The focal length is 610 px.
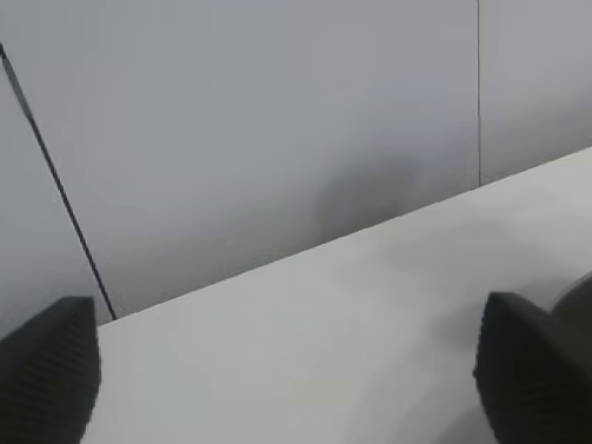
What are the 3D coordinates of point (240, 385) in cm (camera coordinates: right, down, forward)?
(-3.6, 10.7, 40.5)

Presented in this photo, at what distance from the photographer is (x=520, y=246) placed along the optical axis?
46.9 cm

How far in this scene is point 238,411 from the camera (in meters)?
0.39

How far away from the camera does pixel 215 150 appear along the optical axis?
0.48 metres

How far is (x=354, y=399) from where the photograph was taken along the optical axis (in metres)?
0.38

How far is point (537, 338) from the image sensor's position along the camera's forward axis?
100 mm

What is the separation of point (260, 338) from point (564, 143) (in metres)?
0.42

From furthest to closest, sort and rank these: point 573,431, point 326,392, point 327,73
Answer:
point 327,73 → point 326,392 → point 573,431

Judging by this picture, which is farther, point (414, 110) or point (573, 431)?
point (414, 110)

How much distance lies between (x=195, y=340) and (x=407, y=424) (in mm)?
165

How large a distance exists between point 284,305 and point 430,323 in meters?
0.11

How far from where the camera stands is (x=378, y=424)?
36.1 centimetres

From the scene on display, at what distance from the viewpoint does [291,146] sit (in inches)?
20.16

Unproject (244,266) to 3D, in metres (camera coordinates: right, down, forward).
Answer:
(-0.047, 0.040, 0.552)

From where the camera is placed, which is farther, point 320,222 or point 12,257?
point 320,222

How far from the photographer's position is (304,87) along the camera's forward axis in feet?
1.60

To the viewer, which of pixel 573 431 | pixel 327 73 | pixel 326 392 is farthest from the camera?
pixel 327 73

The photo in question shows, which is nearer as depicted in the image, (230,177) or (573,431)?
(573,431)

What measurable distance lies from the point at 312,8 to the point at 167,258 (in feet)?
0.77

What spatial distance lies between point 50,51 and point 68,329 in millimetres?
331

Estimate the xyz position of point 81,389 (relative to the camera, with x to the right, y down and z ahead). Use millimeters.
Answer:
(-40, 31, 116)

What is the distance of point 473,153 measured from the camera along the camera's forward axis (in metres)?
0.61

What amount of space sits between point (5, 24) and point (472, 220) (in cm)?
37.3
